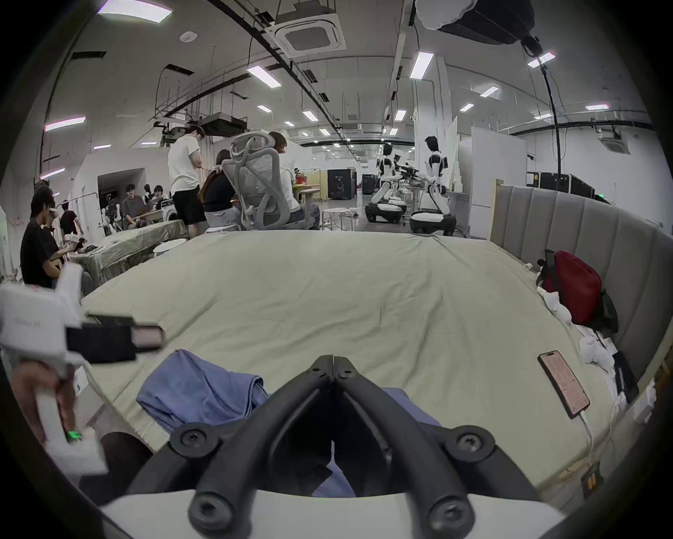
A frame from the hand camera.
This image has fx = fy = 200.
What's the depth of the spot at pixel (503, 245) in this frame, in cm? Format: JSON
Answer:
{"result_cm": 81.6}
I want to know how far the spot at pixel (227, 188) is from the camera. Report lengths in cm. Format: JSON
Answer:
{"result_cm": 154.8}
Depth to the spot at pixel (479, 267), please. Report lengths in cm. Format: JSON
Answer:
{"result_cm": 63.0}
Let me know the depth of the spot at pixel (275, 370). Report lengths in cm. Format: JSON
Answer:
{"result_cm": 28.8}
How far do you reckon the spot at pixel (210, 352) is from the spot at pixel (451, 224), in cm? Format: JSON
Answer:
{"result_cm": 305.0}
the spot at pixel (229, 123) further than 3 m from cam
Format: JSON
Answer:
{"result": true}
